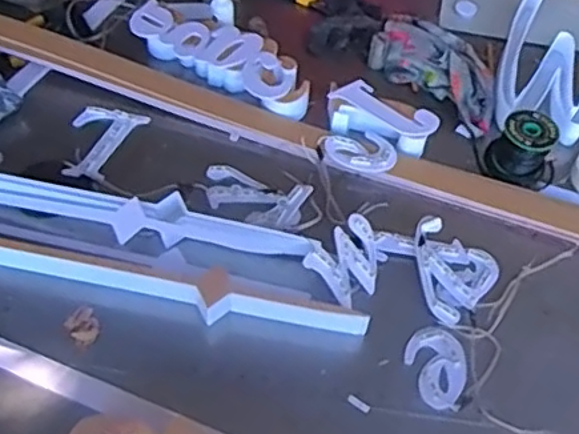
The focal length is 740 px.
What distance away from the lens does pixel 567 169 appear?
101.4 cm

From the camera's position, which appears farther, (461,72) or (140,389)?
(461,72)

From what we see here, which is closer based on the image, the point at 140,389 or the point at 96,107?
the point at 140,389

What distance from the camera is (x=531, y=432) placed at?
786mm

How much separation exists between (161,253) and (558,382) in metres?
0.47

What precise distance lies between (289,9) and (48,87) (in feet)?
1.32

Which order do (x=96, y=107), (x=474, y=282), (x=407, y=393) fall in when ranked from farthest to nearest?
(x=96, y=107) > (x=474, y=282) > (x=407, y=393)

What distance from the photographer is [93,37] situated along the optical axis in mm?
1115

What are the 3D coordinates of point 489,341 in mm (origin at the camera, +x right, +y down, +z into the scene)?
(225, 140, 838)

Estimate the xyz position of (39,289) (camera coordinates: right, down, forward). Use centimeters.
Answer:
(-29.4, 8.5, 86.8)

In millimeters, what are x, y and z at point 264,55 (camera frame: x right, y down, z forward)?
(-36, -231, 1063)

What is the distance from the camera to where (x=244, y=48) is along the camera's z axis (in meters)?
1.07

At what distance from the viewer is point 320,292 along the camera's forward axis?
2.883 feet

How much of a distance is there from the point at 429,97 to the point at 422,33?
103 mm

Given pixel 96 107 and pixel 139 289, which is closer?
pixel 139 289

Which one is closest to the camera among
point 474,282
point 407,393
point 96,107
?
point 407,393

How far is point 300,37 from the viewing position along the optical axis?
1.19 metres

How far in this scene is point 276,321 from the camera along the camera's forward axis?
841mm

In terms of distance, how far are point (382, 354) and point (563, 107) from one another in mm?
477

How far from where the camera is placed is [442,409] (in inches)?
31.10

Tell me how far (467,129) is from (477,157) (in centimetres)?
5.4

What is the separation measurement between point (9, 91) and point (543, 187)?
740 mm

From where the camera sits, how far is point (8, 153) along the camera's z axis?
3.161 feet
